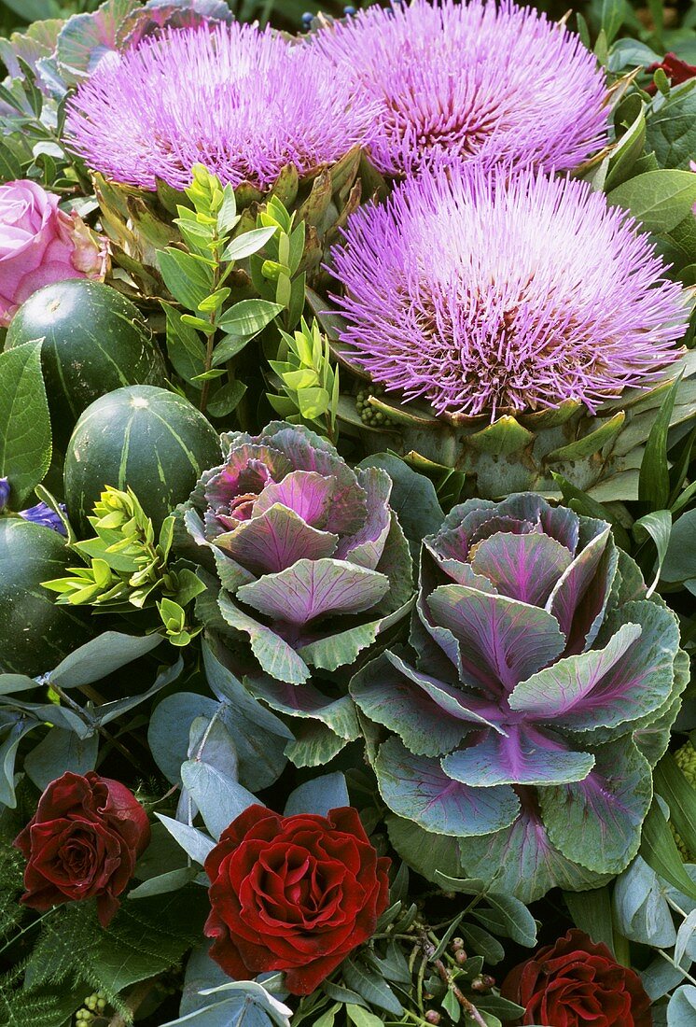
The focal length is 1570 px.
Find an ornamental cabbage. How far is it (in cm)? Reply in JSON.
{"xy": [527, 699], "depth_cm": 57.9}
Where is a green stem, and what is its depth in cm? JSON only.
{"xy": [212, 335], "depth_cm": 66.3}
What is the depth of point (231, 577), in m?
0.587
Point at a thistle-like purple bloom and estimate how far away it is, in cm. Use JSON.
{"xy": [505, 295], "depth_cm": 67.1}
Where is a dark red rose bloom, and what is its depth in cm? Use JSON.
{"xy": [294, 893], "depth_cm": 54.3}
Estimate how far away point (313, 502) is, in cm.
60.0
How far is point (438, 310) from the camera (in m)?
0.677
